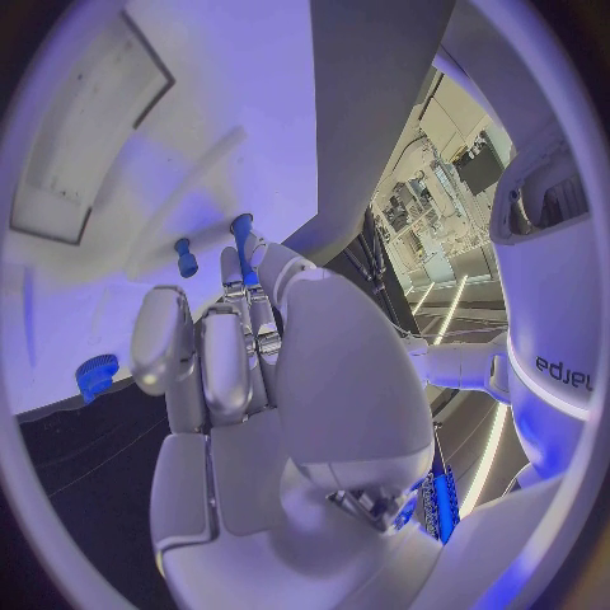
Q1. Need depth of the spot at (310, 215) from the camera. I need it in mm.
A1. 227

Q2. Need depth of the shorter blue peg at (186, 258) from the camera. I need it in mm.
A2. 100

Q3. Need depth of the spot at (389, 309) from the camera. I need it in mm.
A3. 632

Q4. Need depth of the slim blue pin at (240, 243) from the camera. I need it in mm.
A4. 127

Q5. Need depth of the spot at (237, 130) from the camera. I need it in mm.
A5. 72

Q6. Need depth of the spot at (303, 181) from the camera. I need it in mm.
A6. 152

